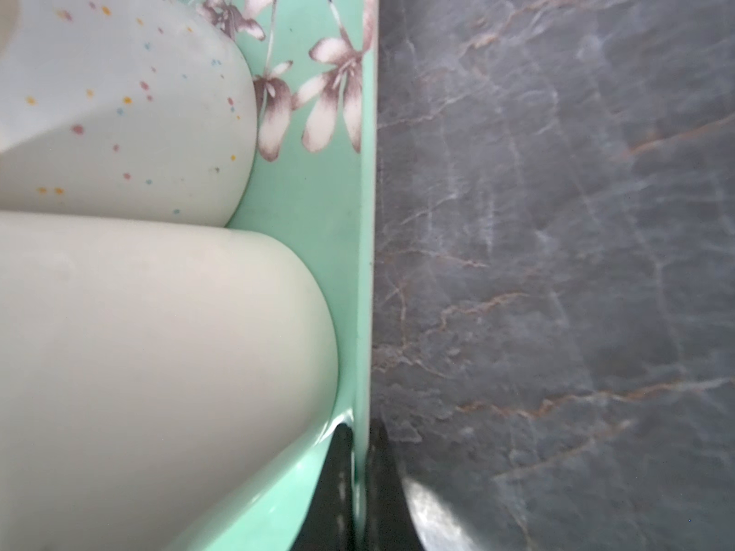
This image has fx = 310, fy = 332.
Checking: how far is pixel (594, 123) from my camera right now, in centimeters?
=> roughly 7 centimeters
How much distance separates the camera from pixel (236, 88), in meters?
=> roughly 0.10 meters
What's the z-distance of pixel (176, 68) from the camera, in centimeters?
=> roughly 9 centimeters
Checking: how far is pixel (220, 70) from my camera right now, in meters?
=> roughly 0.10 meters
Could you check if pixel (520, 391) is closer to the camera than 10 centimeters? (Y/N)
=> Y
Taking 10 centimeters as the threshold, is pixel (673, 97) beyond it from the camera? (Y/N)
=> N
